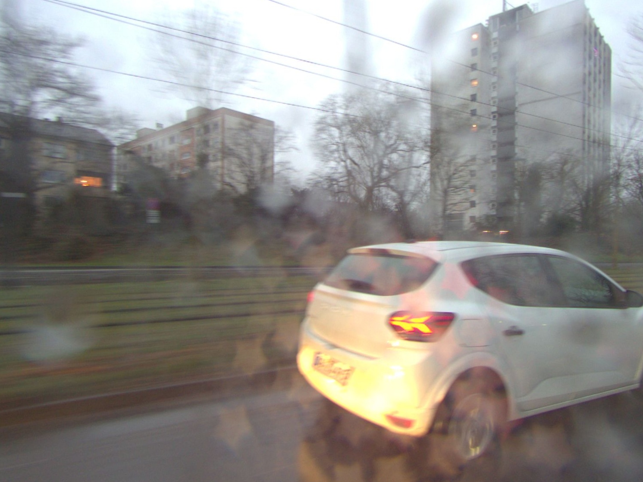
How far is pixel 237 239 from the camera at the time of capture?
27610 mm

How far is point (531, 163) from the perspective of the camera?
44482 mm

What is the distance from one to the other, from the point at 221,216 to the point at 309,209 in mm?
7115

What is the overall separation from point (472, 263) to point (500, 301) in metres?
0.33

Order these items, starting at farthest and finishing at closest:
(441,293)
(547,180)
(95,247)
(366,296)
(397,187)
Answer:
1. (547,180)
2. (397,187)
3. (95,247)
4. (441,293)
5. (366,296)

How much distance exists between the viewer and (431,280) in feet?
9.12

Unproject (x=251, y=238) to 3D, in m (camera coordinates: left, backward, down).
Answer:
(4.58, -28.09, -0.18)

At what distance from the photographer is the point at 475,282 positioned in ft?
10.1

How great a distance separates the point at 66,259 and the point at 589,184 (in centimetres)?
4703

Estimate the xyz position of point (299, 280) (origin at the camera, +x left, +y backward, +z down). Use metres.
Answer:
(0.14, -2.66, 0.24)

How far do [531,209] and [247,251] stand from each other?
33.1 m

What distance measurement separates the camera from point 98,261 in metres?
22.1

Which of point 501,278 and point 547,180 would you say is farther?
point 547,180

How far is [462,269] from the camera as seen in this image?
3.06m

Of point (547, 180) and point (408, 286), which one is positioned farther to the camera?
point (547, 180)

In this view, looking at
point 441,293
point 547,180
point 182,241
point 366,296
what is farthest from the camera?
point 547,180

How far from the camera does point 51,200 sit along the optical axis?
2674 cm

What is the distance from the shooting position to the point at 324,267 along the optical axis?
266 cm

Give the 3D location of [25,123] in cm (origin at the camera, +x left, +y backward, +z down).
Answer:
(1591, -2332, -611)

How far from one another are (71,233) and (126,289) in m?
14.3

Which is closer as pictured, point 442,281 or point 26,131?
point 442,281

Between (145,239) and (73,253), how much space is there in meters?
3.72

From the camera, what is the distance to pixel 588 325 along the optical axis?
3.49 metres
